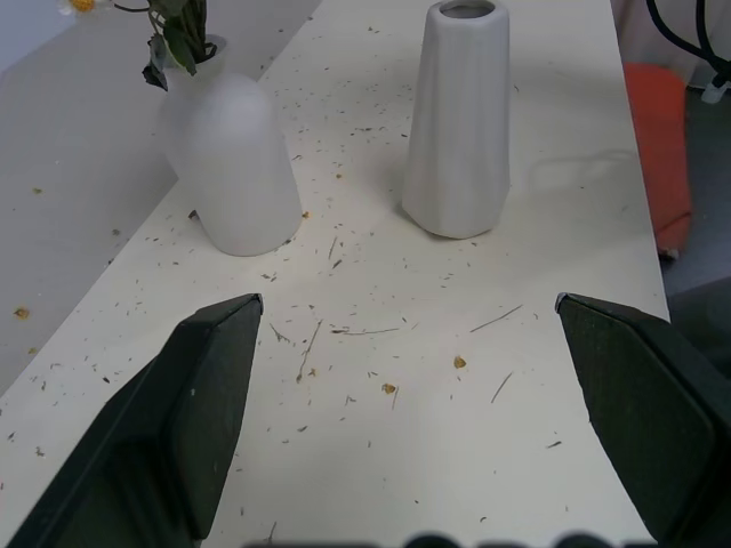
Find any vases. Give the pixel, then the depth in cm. (x=459, y=127), 25.4 cm
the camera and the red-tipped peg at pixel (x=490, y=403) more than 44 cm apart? There isn't a red-tipped peg in this view.
